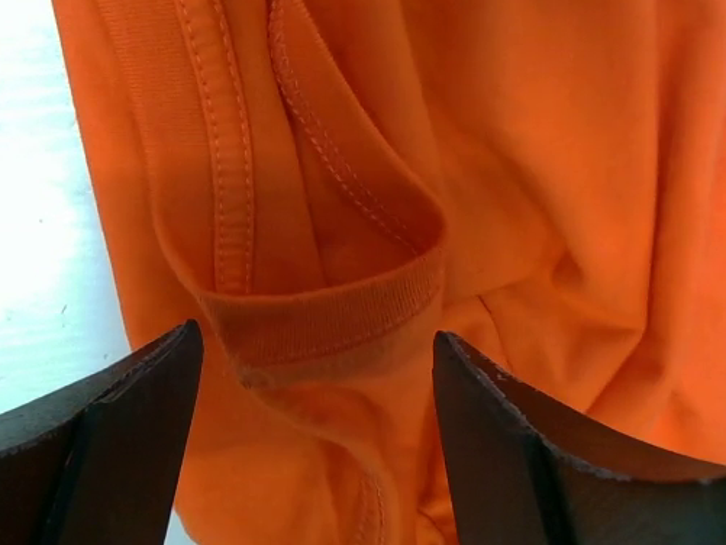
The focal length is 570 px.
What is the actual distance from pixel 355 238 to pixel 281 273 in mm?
24

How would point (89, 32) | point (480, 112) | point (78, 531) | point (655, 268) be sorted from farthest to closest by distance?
point (655, 268)
point (480, 112)
point (89, 32)
point (78, 531)

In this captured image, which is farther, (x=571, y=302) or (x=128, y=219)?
(x=571, y=302)

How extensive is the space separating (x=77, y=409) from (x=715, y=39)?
7.60 inches

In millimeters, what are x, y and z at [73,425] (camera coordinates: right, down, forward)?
(-42, 22, 81)

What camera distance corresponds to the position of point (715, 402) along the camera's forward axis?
22.9cm

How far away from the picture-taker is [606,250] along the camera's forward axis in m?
0.184

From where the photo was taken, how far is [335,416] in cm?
17.4

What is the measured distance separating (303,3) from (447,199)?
0.069 metres

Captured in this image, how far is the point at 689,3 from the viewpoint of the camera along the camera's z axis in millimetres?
167

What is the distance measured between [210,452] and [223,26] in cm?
12.9

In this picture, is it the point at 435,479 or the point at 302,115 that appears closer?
the point at 302,115

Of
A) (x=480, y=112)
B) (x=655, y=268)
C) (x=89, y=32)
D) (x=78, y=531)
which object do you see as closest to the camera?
(x=78, y=531)

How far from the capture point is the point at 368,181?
161 mm

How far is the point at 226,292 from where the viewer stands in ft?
0.524

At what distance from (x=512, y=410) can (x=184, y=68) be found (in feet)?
0.364

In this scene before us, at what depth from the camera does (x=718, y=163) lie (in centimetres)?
19.4

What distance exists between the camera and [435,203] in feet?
0.535

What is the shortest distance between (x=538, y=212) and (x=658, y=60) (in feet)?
0.185

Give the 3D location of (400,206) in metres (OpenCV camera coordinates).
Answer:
(0.011, -0.019, 0.165)

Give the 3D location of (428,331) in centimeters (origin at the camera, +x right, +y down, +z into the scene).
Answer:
(2.0, 1.8, 17.9)

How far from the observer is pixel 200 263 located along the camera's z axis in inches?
6.16
